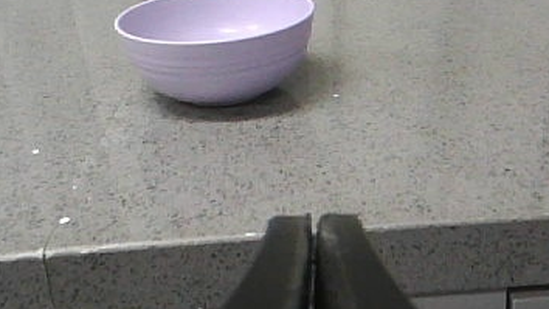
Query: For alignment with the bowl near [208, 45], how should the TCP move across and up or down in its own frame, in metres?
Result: Move 0.060 m left and 0.074 m down.
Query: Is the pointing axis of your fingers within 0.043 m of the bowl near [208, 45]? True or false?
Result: false
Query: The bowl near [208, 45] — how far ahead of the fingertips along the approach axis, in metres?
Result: 0.337 m in the pointing direction.
